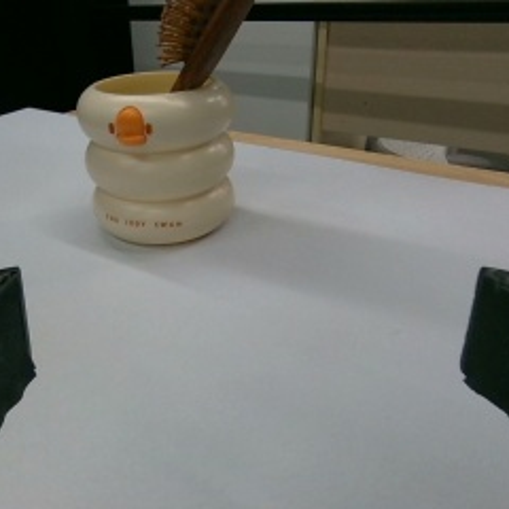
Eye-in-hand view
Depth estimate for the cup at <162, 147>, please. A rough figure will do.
27 centimetres

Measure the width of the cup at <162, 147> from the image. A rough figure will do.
10 centimetres

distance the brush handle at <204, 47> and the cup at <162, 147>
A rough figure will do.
6 centimetres

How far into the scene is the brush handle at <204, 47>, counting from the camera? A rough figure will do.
26 centimetres

